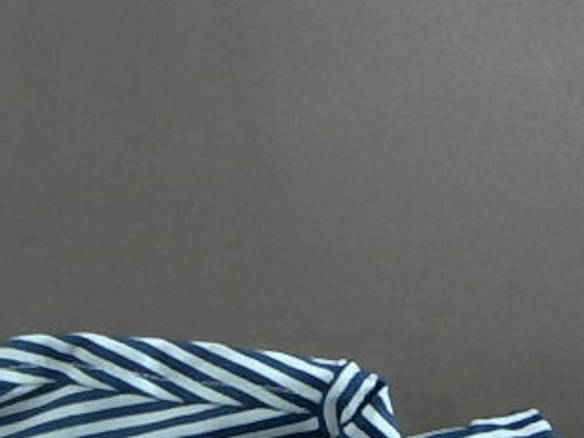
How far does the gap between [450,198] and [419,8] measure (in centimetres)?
6.5

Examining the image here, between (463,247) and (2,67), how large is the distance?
0.544 ft

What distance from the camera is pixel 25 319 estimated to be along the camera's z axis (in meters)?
0.281

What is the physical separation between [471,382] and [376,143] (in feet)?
0.250

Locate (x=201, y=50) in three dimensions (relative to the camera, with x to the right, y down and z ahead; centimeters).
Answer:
(-3.0, -5.6, 28.9)

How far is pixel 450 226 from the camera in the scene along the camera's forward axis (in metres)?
0.260

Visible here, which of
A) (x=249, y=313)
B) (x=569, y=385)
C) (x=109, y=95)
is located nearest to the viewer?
(x=569, y=385)

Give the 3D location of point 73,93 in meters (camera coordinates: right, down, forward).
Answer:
(-0.072, -0.042, 0.295)

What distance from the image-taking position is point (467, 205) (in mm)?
260

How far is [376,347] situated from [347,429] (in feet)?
0.086

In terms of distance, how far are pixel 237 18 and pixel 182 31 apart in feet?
0.062

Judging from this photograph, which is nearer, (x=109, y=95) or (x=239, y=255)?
(x=239, y=255)

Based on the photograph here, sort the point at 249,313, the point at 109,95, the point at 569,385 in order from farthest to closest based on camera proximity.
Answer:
the point at 109,95 → the point at 249,313 → the point at 569,385

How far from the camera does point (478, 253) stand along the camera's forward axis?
10.10 inches

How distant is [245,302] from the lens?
267 mm

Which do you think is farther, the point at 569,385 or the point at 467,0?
the point at 467,0

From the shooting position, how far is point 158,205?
28.0 centimetres

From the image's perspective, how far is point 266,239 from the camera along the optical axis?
270 millimetres

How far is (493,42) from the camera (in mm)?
270

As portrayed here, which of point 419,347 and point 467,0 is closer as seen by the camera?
point 419,347

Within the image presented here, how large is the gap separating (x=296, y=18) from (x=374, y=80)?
0.035 metres

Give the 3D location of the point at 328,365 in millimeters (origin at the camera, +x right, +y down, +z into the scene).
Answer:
(11, 40, 249)

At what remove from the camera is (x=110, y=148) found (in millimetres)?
287
